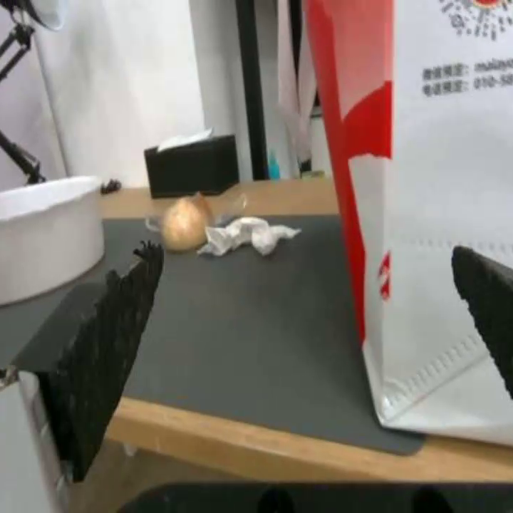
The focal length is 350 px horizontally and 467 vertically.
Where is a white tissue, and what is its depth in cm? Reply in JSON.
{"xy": [254, 230], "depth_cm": 51.0}
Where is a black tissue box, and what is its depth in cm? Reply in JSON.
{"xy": [204, 166], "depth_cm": 84.9}
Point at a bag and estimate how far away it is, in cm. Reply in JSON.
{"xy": [472, 118], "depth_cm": 17.3}
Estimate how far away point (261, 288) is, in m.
0.414
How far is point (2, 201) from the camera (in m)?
0.593
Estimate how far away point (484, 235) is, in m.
0.179
